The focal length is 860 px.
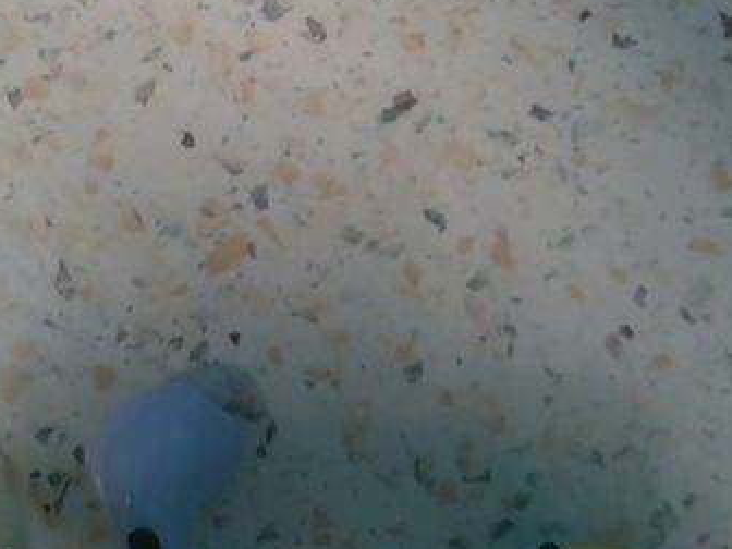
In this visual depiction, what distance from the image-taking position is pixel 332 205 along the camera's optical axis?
0.09 m

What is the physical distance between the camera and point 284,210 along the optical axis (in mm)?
93

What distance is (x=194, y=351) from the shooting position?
9.4 cm

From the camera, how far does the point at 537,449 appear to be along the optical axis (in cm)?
9.8

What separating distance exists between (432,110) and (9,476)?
0.06m

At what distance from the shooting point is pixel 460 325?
0.10m

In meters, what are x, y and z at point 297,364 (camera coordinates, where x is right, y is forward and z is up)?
(-0.008, 0.095, -0.010)

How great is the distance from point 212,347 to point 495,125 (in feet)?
0.13

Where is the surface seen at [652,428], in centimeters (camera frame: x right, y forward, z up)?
(3.1, 9.9, -1.7)

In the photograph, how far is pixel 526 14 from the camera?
0.09m

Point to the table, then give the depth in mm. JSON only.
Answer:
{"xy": [476, 68], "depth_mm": 93}

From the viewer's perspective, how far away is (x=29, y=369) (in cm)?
9.3

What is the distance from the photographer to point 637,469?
0.10 meters

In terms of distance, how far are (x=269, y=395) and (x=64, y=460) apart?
2.5 cm
